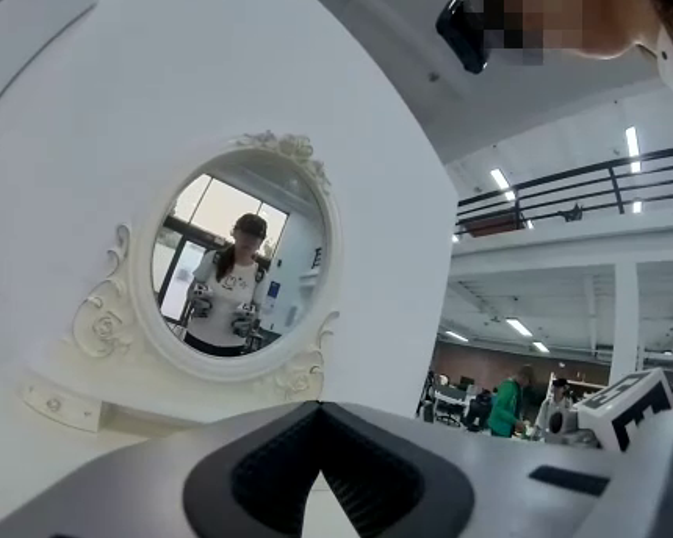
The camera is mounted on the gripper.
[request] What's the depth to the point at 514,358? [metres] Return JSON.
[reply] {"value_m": 5.025}
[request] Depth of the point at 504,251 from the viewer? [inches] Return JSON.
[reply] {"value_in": 113.0}
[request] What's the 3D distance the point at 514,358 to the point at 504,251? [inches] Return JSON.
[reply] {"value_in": 157.7}
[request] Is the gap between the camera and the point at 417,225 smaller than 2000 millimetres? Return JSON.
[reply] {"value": true}
